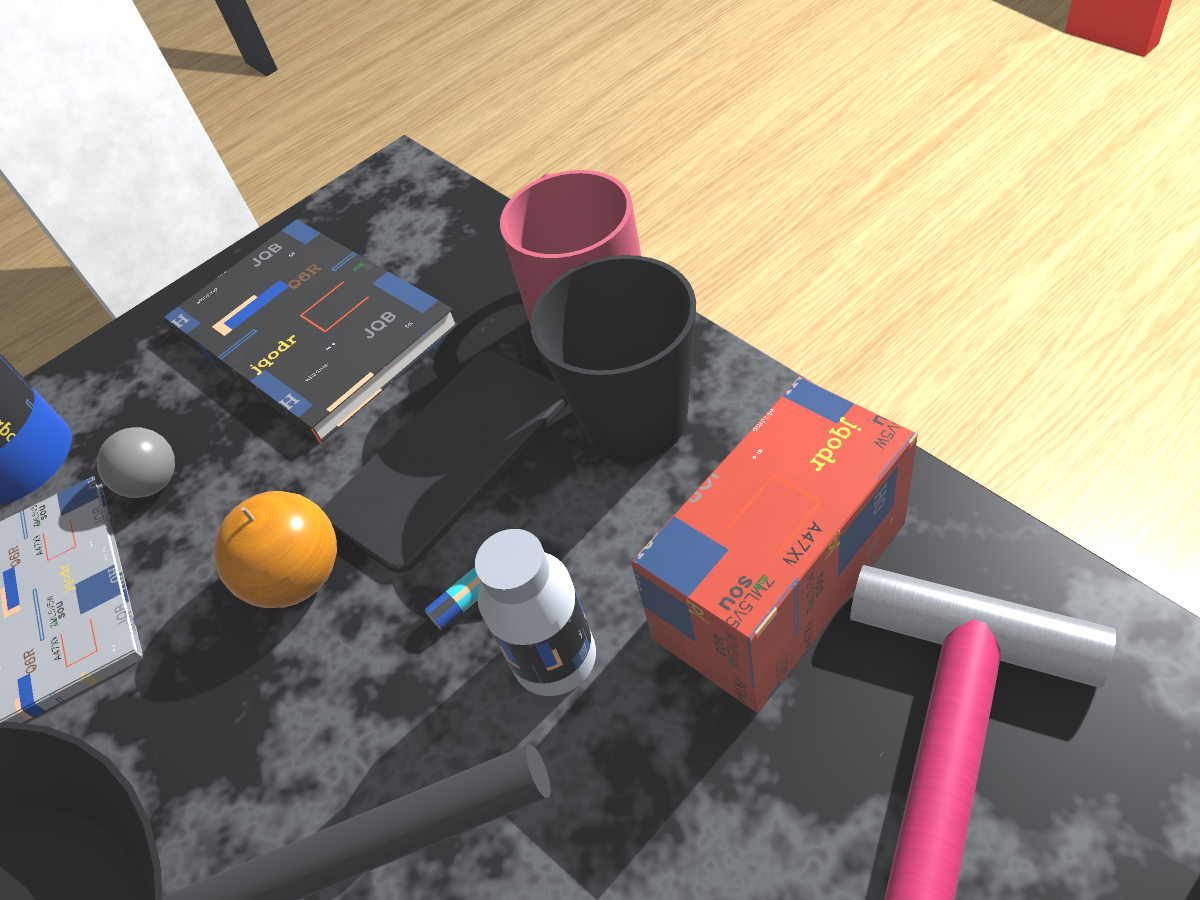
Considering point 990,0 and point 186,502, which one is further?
point 990,0

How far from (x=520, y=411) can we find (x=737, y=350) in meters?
0.14

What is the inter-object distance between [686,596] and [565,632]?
0.06 m

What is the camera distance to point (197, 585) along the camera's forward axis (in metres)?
0.55

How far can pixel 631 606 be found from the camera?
19.58 inches

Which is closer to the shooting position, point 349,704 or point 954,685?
point 954,685

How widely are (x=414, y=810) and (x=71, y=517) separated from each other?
336mm

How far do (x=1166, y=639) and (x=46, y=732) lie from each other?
0.52 meters

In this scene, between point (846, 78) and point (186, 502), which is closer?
point (186, 502)

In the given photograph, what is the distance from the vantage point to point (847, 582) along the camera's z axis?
0.47 m

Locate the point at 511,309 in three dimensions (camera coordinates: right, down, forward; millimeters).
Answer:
(-59, -94, 648)

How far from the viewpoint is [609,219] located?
590mm

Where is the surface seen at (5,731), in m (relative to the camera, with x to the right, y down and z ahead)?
(-0.284, 0.135, 0.463)

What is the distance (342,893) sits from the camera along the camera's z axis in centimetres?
43.4

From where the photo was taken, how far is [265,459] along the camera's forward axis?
0.60 meters

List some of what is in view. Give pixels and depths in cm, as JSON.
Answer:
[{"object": "book", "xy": [311, 327], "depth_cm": 64.8}, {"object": "hammer", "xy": [964, 704], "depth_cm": 41.3}]

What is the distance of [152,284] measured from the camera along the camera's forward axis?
1.87 meters

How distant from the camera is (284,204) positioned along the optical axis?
2.29 m
